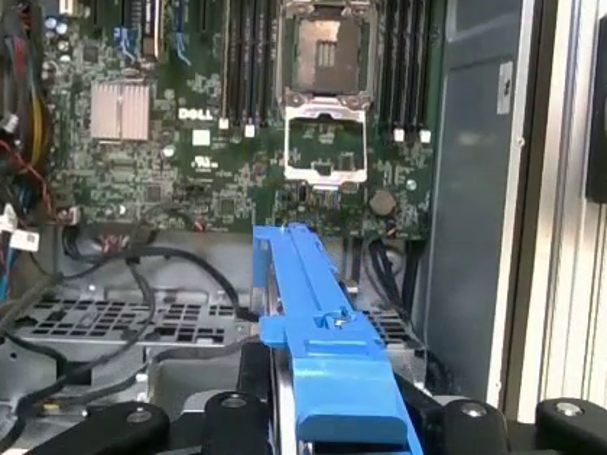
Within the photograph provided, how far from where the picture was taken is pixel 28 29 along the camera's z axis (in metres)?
0.402

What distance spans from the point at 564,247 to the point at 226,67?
13.25 inches

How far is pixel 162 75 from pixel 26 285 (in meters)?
0.194

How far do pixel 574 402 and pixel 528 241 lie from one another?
8.86 inches

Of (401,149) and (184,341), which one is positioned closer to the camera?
(184,341)

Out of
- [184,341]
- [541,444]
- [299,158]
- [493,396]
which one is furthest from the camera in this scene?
[299,158]

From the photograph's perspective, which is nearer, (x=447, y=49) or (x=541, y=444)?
(x=541, y=444)

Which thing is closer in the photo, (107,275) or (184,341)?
(184,341)

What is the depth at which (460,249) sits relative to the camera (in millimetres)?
411

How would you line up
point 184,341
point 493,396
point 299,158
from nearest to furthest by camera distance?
point 493,396 < point 184,341 < point 299,158

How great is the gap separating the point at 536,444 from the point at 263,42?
0.381 m

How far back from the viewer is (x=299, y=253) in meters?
0.199

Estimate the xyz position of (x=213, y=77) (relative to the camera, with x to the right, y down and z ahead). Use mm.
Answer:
(-72, -119, 444)

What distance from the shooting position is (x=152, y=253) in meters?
0.465

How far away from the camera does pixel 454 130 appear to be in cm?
43.3

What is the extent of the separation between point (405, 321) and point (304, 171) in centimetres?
15.0

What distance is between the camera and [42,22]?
41.9 cm

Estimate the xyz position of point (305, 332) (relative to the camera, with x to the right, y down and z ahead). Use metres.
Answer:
(0.000, 0.024, 0.131)

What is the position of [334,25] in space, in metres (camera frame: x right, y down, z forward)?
(0.024, -0.159, 0.444)

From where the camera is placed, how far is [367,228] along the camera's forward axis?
0.479m

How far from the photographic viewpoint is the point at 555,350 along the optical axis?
0.538 m

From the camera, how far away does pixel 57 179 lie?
1.461ft

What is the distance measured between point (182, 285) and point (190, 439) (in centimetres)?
38.0
